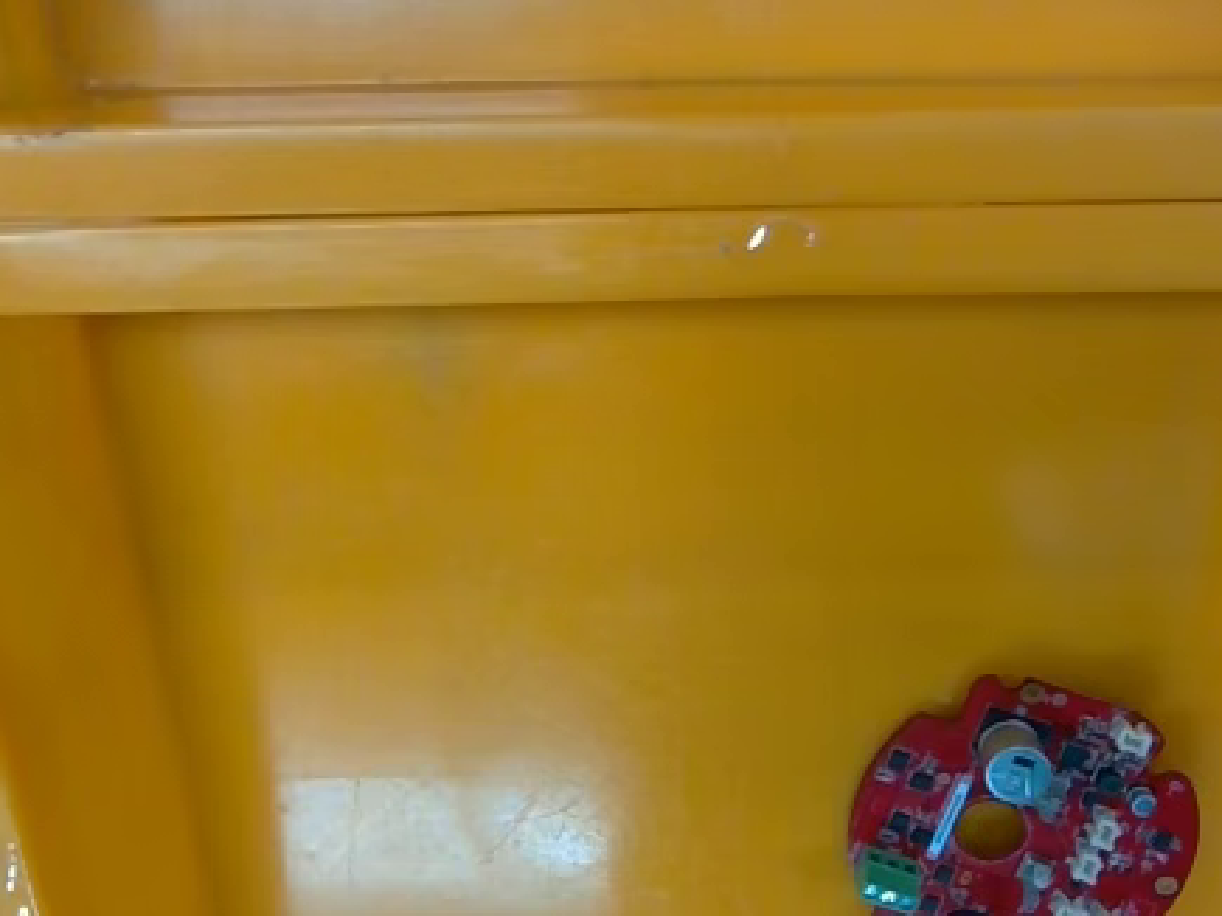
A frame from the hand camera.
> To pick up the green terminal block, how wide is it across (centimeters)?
1.8cm
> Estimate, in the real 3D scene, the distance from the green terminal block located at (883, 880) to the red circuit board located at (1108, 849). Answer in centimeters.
Roughly 6.0cm.
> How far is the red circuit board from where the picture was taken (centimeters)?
Around 29.2cm.
